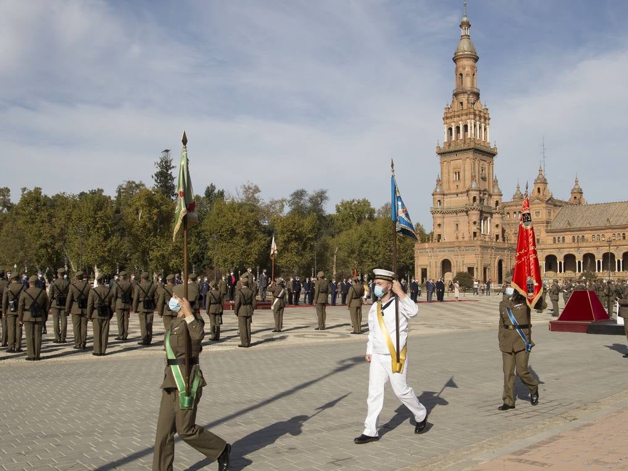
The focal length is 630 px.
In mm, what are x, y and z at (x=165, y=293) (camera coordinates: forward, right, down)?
(18631, -4365, 1708)

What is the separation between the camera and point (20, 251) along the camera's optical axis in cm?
6089

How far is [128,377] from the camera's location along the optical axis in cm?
1258

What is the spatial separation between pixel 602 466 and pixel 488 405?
3431 mm

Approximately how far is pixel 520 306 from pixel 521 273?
1.02 metres

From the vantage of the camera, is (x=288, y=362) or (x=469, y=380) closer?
(x=469, y=380)

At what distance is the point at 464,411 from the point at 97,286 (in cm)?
1028

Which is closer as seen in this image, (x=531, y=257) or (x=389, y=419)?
(x=389, y=419)

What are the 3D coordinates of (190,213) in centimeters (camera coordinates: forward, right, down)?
(780, -151, -27)

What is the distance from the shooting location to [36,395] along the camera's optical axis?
1075 cm

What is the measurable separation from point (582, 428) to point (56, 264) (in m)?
75.9

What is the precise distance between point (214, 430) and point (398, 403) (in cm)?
314

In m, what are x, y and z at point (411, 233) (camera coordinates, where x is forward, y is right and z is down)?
(13.56, 2.11, -0.03)

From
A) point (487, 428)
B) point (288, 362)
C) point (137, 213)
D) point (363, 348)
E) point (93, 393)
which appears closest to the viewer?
point (487, 428)

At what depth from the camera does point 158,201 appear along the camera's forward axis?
6925 centimetres

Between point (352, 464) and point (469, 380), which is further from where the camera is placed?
point (469, 380)

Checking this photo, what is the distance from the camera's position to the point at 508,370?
944 cm

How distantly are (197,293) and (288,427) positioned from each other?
8106mm

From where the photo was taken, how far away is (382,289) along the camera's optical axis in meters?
7.96

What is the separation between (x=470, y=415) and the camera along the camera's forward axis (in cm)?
910

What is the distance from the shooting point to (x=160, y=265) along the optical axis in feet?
224

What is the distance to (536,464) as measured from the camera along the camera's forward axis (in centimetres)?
651

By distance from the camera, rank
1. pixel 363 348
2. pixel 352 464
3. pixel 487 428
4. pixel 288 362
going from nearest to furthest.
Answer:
pixel 352 464 < pixel 487 428 < pixel 288 362 < pixel 363 348
